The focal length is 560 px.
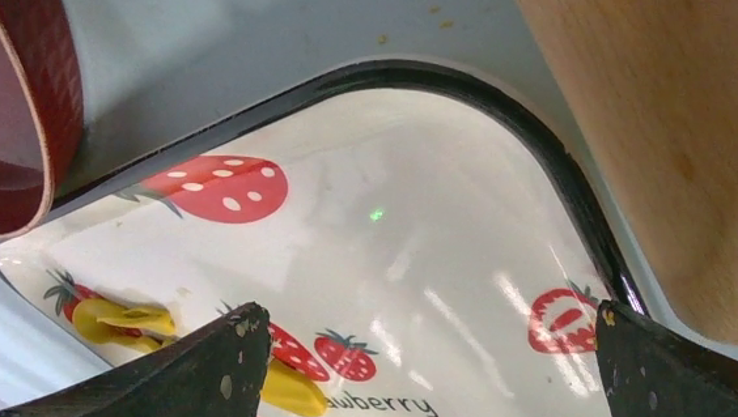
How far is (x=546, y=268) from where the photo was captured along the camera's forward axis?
0.551ft

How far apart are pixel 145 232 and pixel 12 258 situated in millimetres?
141

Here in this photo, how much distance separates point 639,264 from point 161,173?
0.539 feet

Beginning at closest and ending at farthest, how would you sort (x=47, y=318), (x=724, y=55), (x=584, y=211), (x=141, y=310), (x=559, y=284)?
(x=724, y=55), (x=584, y=211), (x=559, y=284), (x=141, y=310), (x=47, y=318)

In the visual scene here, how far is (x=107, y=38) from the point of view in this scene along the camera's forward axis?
0.625 ft

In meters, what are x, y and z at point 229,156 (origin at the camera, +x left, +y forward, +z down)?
(0.046, 0.196, -0.017)

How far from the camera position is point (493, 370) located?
217mm

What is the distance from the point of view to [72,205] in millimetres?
258

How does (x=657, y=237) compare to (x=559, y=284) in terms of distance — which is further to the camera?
(x=559, y=284)

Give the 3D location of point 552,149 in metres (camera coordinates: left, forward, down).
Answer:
(-0.047, 0.140, -0.015)

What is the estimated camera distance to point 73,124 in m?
0.210

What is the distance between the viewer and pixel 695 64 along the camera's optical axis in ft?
0.286

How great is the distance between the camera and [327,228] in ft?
0.665

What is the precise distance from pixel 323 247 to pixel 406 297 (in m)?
0.036

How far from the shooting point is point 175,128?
0.677 ft

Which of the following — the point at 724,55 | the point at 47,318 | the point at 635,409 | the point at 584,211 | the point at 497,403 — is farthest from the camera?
the point at 47,318

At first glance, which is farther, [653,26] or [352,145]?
[352,145]

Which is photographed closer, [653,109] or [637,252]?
[653,109]

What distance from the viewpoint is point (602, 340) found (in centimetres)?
13.6

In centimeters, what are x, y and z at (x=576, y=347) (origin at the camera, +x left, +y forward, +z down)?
(-7.2, 18.5, 4.8)

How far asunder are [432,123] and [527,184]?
31mm

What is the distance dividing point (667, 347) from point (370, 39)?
0.326 feet

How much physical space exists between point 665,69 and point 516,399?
0.170m
